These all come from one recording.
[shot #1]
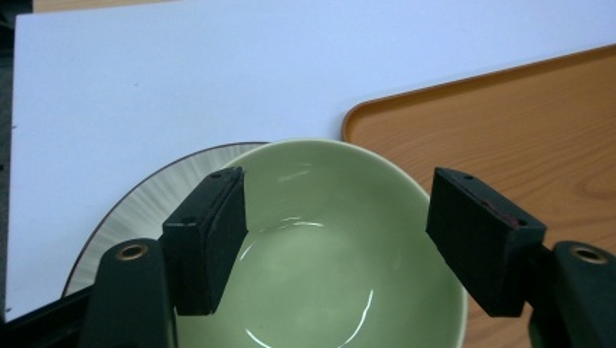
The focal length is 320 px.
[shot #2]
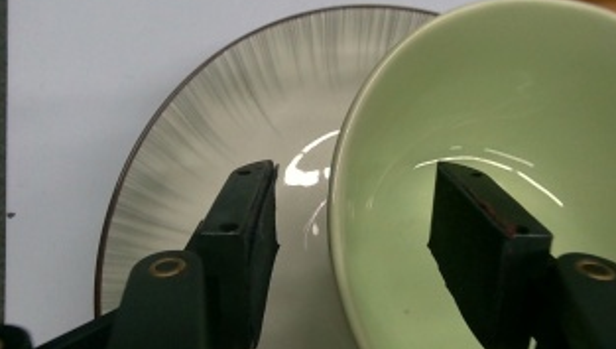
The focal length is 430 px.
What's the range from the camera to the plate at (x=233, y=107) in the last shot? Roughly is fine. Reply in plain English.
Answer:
Somewhere near 0.15m.
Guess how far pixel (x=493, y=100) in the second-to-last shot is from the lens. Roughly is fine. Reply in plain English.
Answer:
Estimated at 0.28m.
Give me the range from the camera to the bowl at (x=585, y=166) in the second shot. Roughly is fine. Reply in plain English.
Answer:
0.14m from the camera.
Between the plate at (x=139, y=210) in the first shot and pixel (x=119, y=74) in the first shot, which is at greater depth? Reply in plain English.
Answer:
Pixel (x=119, y=74) in the first shot is deeper.
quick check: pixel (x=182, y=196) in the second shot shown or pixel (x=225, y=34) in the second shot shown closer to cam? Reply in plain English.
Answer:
I'd say pixel (x=182, y=196) in the second shot shown.
